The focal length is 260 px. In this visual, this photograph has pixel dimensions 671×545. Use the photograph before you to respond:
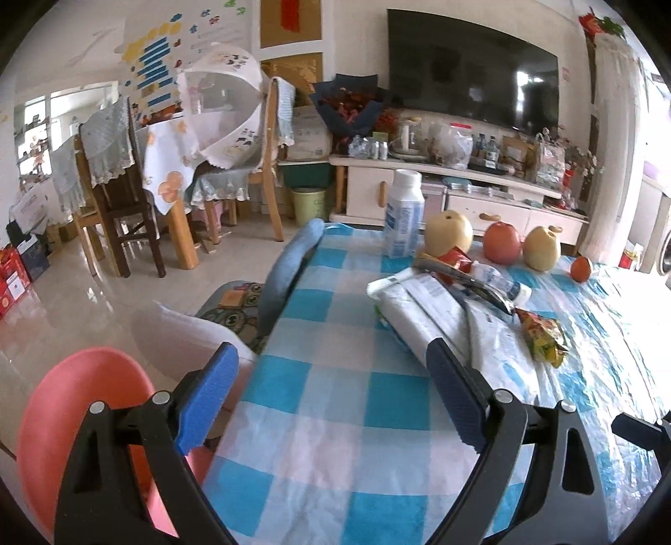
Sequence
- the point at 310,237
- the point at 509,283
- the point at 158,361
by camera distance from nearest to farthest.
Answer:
the point at 509,283, the point at 158,361, the point at 310,237

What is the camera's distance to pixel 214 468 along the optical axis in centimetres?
13.8

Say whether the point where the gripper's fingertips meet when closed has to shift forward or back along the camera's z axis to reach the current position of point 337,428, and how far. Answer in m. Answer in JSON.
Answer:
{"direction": "forward", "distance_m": 0.045}

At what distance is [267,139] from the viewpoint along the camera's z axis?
1.10 metres

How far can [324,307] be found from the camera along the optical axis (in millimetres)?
301

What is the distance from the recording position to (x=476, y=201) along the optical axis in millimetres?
1208

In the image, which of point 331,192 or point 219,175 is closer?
point 219,175

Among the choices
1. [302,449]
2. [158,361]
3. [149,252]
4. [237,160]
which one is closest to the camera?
[302,449]

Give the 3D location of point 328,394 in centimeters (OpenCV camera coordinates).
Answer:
(-0.3, 10.3, 20.3)

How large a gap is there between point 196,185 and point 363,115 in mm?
948

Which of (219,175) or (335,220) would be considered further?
(335,220)

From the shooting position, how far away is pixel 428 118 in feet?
4.11

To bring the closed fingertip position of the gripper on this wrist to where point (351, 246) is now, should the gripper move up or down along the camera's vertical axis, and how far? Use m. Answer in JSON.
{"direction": "up", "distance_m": 0.081}

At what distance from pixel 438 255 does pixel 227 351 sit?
0.36 meters

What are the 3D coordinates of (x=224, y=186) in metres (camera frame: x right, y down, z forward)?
(-0.553, -0.452, 1.203)

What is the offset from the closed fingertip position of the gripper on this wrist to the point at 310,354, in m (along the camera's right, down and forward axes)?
(-0.020, 0.044, 0.111)

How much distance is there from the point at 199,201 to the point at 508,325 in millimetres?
1424

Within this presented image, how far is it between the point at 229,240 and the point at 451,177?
1.36 metres

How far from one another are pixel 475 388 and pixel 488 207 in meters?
1.46

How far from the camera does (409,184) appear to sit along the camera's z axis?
0.33 m

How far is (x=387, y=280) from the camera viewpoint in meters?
0.26

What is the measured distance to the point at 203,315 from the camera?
1.831ft

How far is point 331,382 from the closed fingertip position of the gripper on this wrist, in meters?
0.10

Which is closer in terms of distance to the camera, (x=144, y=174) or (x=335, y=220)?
(x=144, y=174)

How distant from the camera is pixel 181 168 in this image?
95.3 cm

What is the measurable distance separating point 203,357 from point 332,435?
0.16m

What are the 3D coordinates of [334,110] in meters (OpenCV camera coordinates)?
(0.015, -0.840, 1.130)
